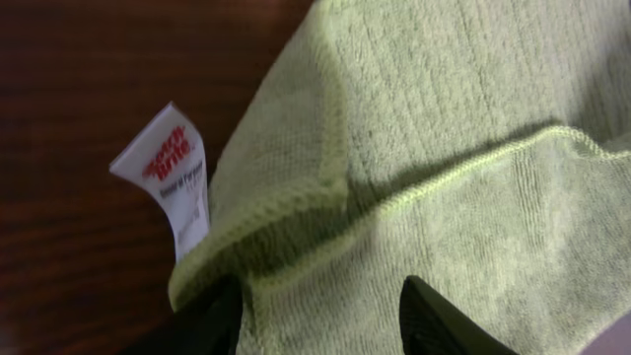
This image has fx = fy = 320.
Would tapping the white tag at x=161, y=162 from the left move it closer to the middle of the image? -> yes
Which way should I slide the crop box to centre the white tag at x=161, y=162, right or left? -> left
